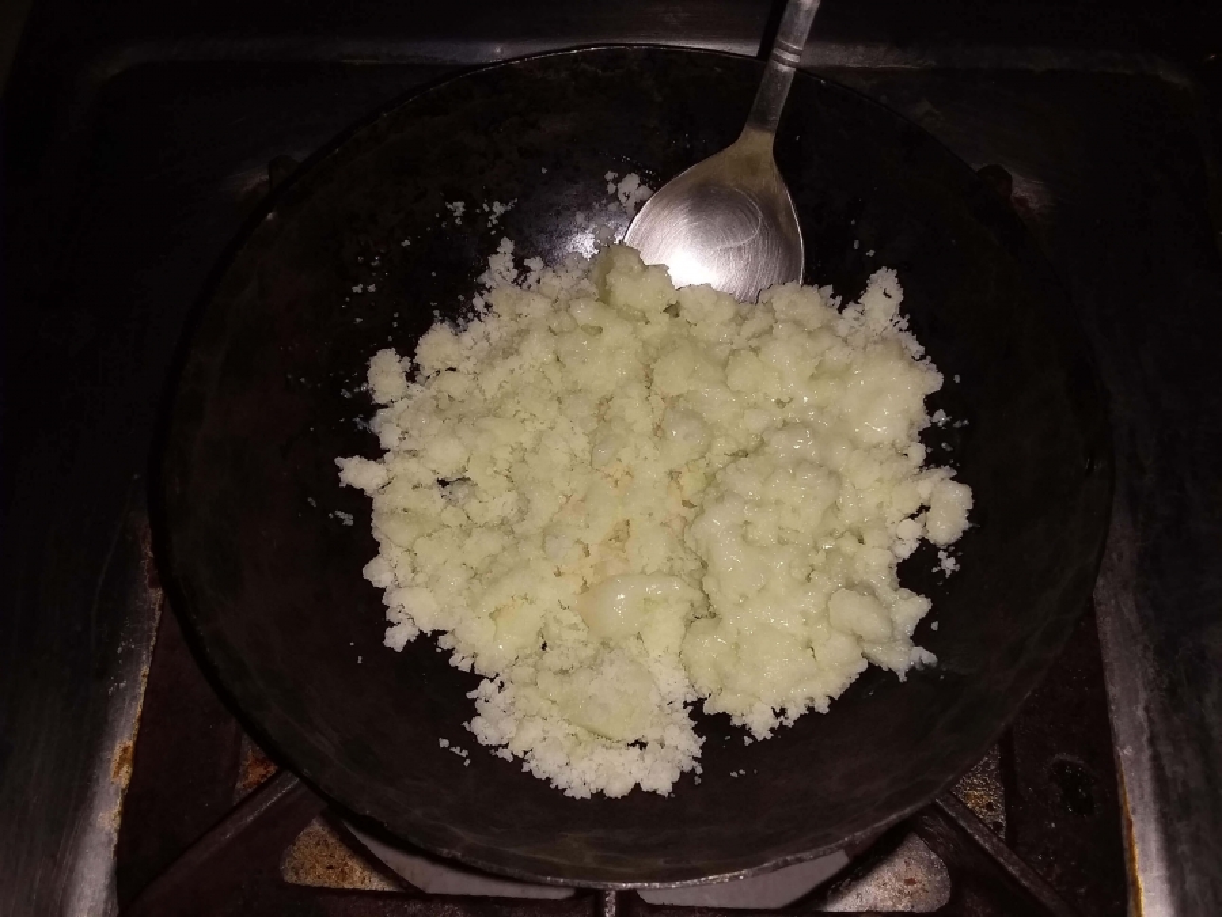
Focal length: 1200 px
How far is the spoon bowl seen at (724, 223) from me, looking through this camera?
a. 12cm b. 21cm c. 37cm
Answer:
c
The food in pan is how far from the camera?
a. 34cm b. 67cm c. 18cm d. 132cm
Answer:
a
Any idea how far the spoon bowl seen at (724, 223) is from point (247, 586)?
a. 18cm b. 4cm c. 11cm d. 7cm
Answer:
a
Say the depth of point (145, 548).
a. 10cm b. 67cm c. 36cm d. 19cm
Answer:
c
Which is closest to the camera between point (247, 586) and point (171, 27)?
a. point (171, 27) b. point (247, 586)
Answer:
b
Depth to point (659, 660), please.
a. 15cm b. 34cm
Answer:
b
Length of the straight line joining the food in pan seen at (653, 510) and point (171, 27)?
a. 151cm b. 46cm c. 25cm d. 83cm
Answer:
c
